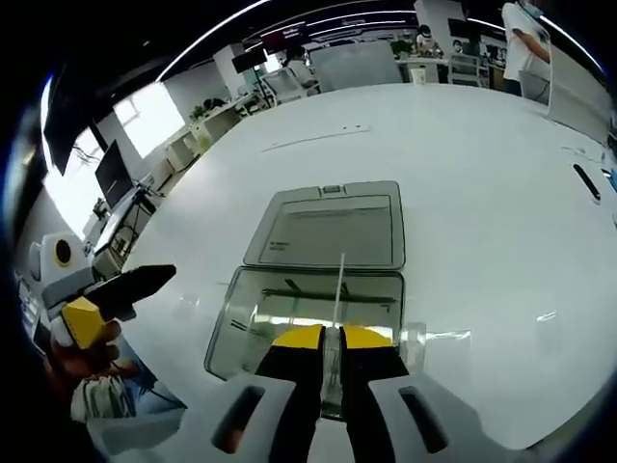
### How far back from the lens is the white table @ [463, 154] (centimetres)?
About 28.4 centimetres.

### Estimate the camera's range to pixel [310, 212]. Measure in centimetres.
I'd say 25.8 centimetres.

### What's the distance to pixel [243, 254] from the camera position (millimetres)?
279 millimetres.

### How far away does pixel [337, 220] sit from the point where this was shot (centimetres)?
About 24.1 centimetres from the camera.

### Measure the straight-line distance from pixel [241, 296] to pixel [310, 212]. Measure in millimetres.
They're about 132 millimetres apart.

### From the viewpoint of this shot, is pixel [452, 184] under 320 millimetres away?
yes

